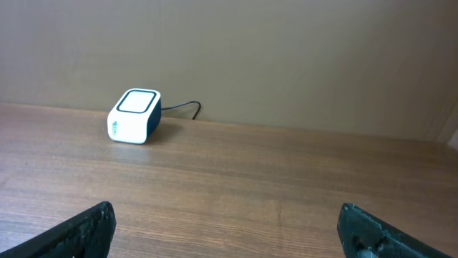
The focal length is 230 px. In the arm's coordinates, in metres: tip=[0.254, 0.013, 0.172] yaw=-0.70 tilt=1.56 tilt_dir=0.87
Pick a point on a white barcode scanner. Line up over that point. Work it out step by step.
White barcode scanner: at (134, 115)
Going straight down, the gripper lands: below the image
Gap right in the image ≈ -0.191 m
Gap up in the image ≈ 0.386 m
Image right, in the arm's axes = (cos(yaw), sin(yaw)) = (cos(-0.70), sin(-0.70)) = (0.765, -0.644)
Image up, in the arm's axes = (-sin(yaw), cos(yaw)) = (0.644, 0.765)
Move = gap right · image right + gap up · image up = -0.191 · (0.765, -0.644) + 0.386 · (0.644, 0.765) = (0.102, 0.418) m
Goal = tip + move = (0.254, 0.013) + (0.102, 0.418) = (0.356, 0.431) m
Distance to move = √(0.102² + 0.418²) = 0.430 m
Lined up before the move (within 0.02 m)? 0.430 ≥ 0.02, so no
